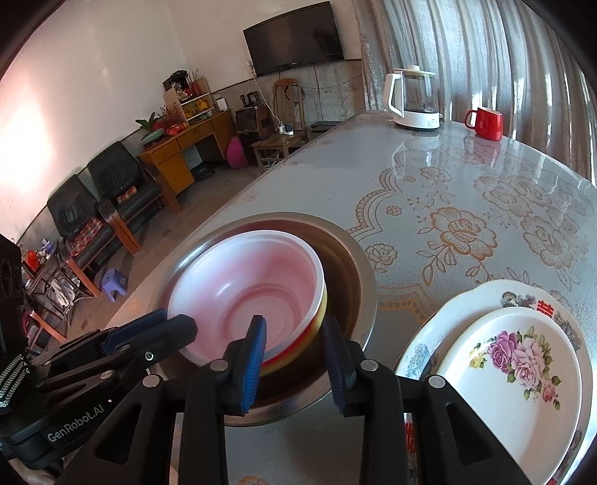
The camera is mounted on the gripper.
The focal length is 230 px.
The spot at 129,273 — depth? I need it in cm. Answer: ~169.2 cm
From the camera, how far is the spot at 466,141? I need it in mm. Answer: ~377 mm
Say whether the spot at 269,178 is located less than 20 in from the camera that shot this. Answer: yes
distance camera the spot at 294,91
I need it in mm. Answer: ~1697 mm
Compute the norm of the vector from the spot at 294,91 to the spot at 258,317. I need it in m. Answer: ~2.244 m
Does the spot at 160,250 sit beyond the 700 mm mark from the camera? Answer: yes
